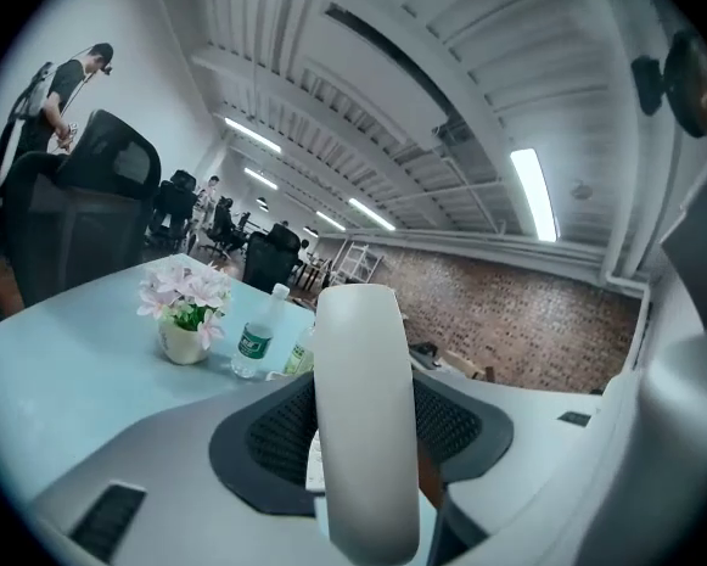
[INFO] distance camera to the spot at (417, 269) (m): 4.26
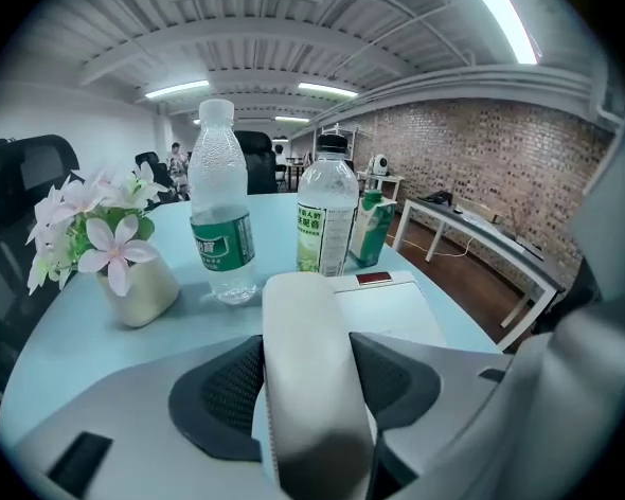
[INFO] distance camera to the spot at (228, 195) (m): 0.14
